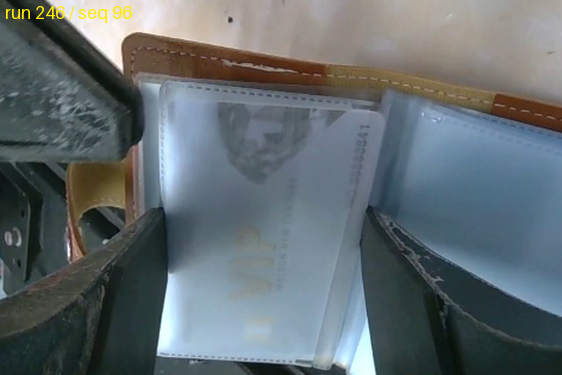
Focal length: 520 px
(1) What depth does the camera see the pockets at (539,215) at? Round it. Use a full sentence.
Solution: Relative to the camera, the pockets at (539,215) sits at a depth of 0.13 meters.
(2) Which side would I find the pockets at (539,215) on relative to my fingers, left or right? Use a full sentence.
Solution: Measured against the claw, the pockets at (539,215) lies right.
